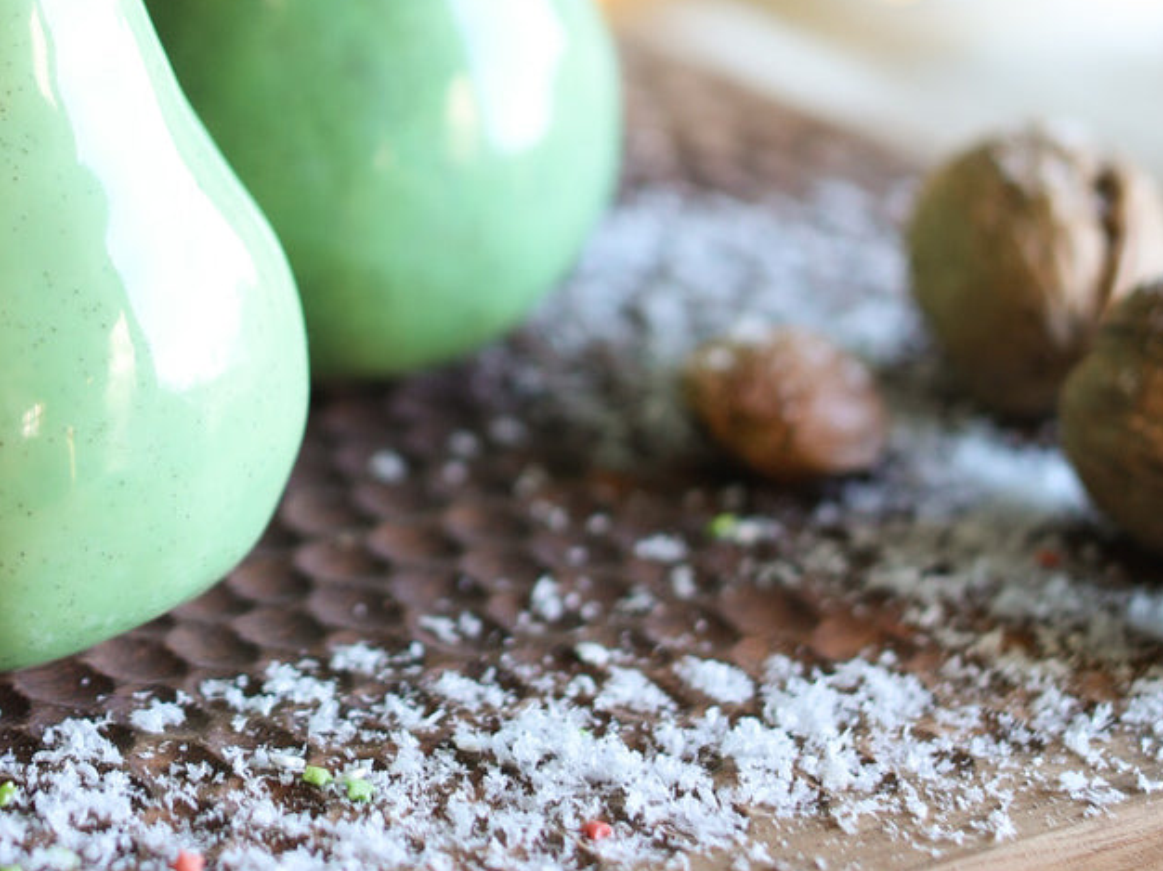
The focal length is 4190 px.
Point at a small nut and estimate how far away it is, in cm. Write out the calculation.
Pixel: (1030, 259)
Edges: (957, 377), (1098, 149)
Span in the image = sqrt((1098 - 957)^2 + (377 - 149)^2) = 268 px
Actual span: about 3.7 cm
Depth = focal length * actual span / span in the image = 4190 * 3.7 / 268 = 57.8 cm
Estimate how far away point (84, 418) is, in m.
0.479
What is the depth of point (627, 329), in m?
0.599
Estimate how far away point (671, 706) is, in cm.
49.6
